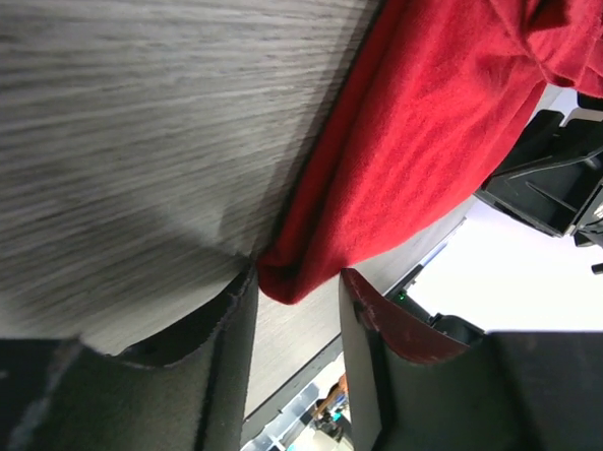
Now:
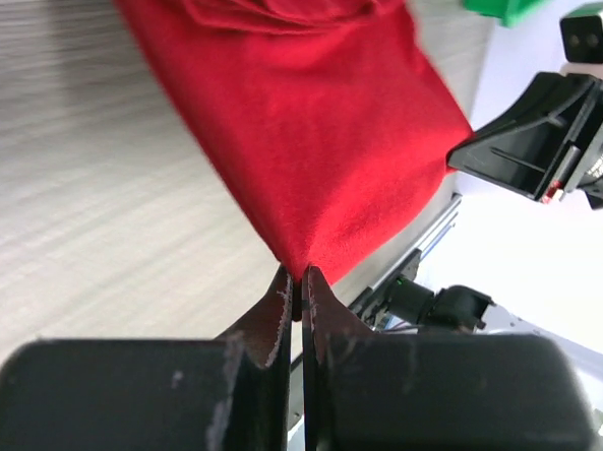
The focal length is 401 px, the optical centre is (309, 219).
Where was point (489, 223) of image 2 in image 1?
[482, 251]
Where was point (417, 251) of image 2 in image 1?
[420, 267]
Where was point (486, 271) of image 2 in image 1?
[461, 292]
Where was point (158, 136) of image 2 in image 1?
hidden
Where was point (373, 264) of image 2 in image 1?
[391, 277]
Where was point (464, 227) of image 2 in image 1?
[456, 246]
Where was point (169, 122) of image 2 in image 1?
hidden
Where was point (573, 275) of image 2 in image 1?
[540, 320]
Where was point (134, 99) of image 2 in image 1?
hidden
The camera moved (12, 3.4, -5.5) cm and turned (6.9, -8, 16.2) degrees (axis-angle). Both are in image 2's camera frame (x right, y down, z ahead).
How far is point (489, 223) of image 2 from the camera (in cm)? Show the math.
In image 1: (482, 251)
Lens distortion: small
With the camera's turn undone = (482, 251) rotated by (-6.9, 8, -16.2) degrees = (564, 241)
Parallax in x = 564 - 489 = 75 px
Pixels from centre = 564 - 309 = 255 px
Depth = (focal length · move right - pixels from centre · move ahead) / parallax = (401 · 12 - 255 · (-5.5)) / 75 = (4812 - (-1402.5)) / 75 = 6214.5 / 75 = 82.9 cm
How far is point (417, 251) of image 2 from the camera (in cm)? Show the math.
In image 1: (420, 267)
Lens distortion: small
With the camera's turn undone = (420, 267) rotated by (-6.9, 8, -16.2) degrees = (502, 276)
Parallax in x = 502 - 417 = 85 px
Pixels from centre = 502 - 309 = 193 px
Depth = (focal length · move right - pixels from centre · move ahead) / parallax = (401 · 12 - 193 · (-5.5)) / 85 = (4812 - (-1061.5)) / 85 = 5873.5 / 85 = 69.1 cm
